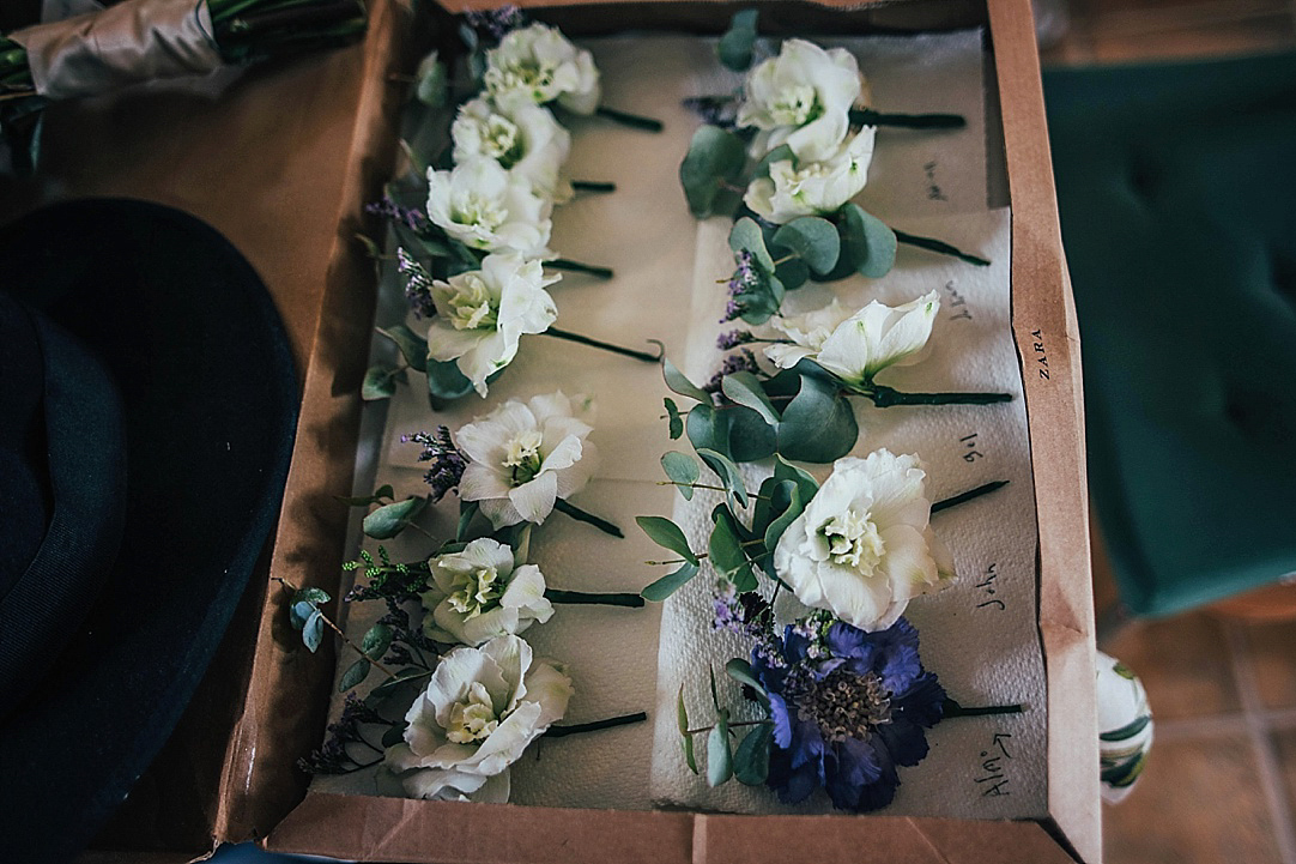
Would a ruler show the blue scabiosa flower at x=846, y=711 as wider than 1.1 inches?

yep

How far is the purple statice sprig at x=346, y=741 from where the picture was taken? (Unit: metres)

0.430 metres

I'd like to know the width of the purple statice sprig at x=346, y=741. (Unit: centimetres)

2.2 centimetres

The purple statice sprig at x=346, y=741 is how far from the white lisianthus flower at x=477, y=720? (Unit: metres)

0.064 metres

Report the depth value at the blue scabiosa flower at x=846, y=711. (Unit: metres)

0.401 metres

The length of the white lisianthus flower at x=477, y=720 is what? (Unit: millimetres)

66 millimetres

